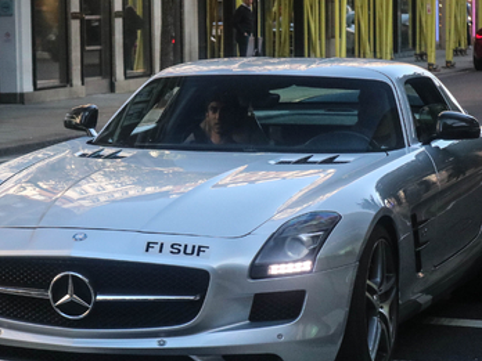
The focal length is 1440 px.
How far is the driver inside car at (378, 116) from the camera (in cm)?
702.3
